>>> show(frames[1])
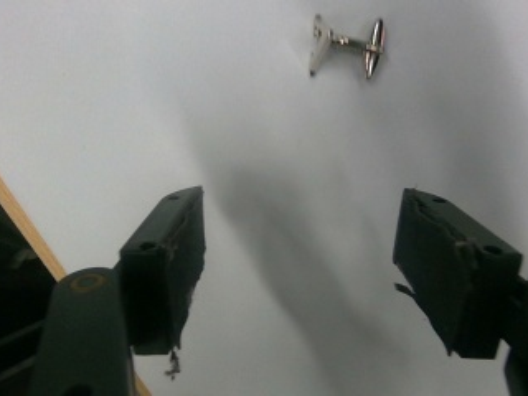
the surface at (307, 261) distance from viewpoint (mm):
134
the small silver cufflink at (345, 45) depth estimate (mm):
117
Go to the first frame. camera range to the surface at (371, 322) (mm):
138
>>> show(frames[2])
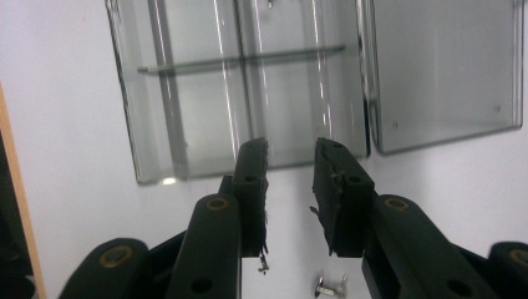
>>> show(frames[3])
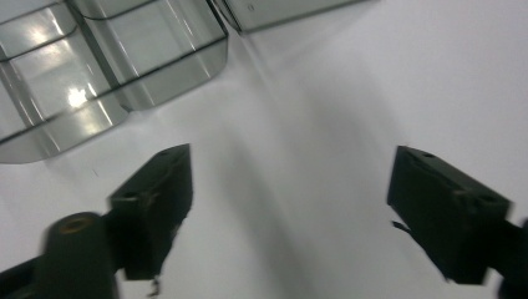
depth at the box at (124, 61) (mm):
159
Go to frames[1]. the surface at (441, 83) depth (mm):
118
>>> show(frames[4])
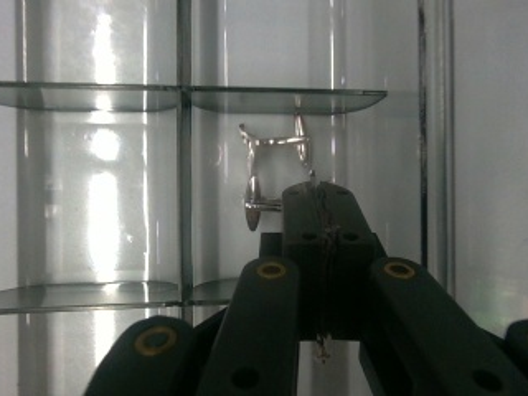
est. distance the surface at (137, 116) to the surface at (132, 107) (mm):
4
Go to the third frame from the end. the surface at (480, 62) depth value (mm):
179
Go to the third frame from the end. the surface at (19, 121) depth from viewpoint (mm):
175
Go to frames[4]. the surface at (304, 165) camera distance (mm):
124
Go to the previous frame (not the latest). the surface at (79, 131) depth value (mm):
152
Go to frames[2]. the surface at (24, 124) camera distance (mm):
175
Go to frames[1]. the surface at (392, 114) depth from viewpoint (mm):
121
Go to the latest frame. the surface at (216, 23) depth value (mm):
121
